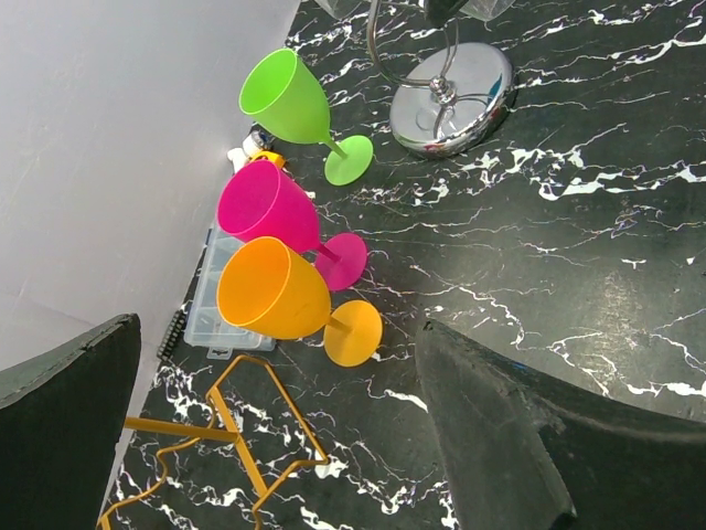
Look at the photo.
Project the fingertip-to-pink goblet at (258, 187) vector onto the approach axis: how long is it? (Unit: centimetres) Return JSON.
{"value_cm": 29.9}

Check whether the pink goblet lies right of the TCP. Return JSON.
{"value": false}

